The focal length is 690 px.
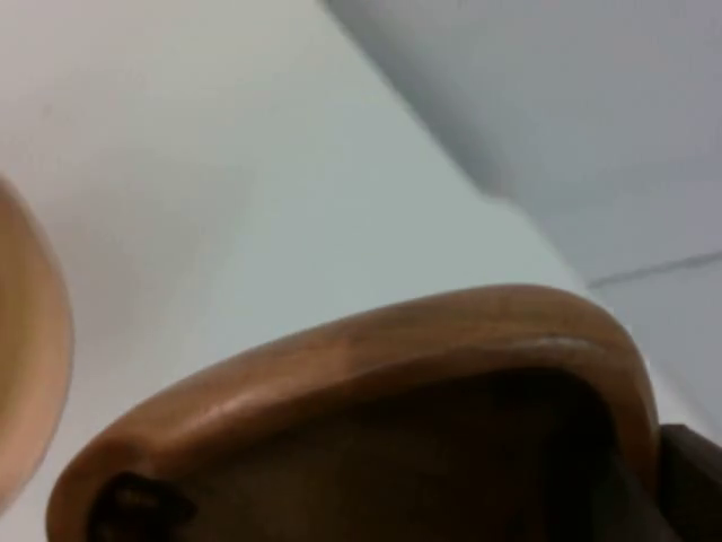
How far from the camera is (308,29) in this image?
48.9 cm

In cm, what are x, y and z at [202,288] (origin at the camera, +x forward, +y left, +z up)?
(39.5, 9.0, 0.1)

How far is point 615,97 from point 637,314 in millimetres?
242

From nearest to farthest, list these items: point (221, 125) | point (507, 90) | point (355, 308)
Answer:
point (221, 125)
point (355, 308)
point (507, 90)

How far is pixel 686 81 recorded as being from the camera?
1.536 ft

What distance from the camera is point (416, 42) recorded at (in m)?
0.541

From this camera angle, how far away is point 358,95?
1.658ft

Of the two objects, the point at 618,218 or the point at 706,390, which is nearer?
the point at 618,218

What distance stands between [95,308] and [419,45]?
33.1 cm

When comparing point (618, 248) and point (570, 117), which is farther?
point (618, 248)

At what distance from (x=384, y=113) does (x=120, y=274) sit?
0.245 m

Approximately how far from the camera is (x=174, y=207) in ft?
1.295

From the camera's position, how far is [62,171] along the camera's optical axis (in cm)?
36.0

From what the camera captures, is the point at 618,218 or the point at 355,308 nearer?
the point at 355,308

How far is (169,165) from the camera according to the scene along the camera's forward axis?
1.309ft

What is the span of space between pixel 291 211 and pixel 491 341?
357mm

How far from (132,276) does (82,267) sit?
2.6 cm

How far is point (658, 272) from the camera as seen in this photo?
0.608 metres

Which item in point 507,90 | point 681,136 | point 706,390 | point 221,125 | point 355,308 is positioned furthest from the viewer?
point 706,390

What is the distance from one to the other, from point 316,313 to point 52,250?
164mm

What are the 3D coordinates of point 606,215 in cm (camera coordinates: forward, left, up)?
(58.8, -20.9, 6.4)

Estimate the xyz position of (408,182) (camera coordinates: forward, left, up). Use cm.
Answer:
(51.9, -3.7, 8.2)

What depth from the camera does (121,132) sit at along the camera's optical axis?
385 mm
